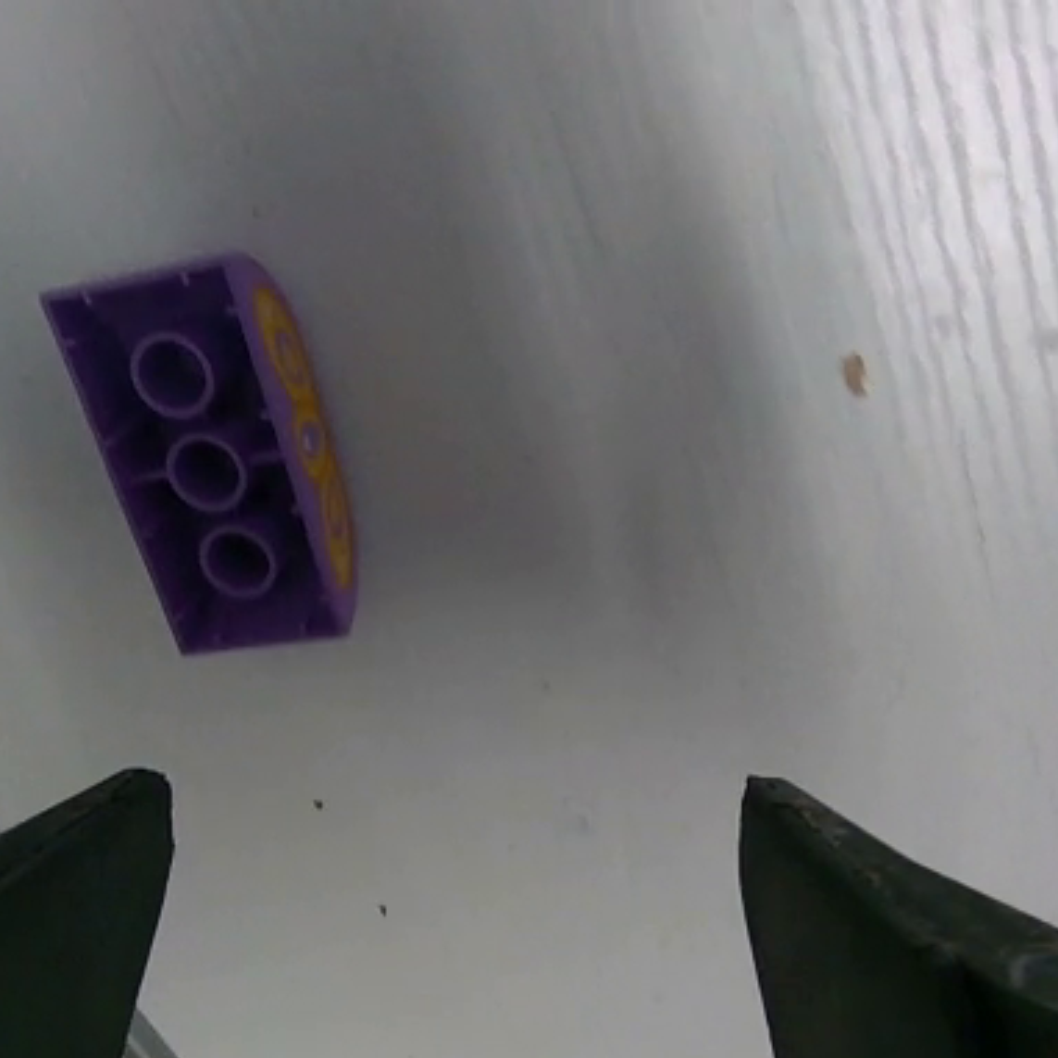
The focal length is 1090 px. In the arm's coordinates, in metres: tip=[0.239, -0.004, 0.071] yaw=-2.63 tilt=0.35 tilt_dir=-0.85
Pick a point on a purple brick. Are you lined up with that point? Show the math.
Purple brick: at (190, 367)
Where the gripper would land: (487, 591)
Error right in the image ≈ -0.045 m
Error up in the image ≈ 0.046 m
Image right, in the arm's axes = (cos(yaw), sin(yaw)) = (cos(-2.63), sin(-2.63)) = (-0.872, -0.490)
Image up, in the arm's axes = (-sin(yaw), cos(yaw)) = (0.490, -0.872)
Move = error right · image right + error up · image up = -0.045 · (-0.872, -0.490) + 0.046 · (0.490, -0.872) = (0.062, -0.018) m
Goal = tip + move = (0.239, -0.004) + (0.062, -0.018) = (0.301, -0.022) m
Distance to move = √(0.062² + (-0.018)²) = 0.065 m
Lined up (within 0.02 m)? 0.065 ≥ 0.02, so no
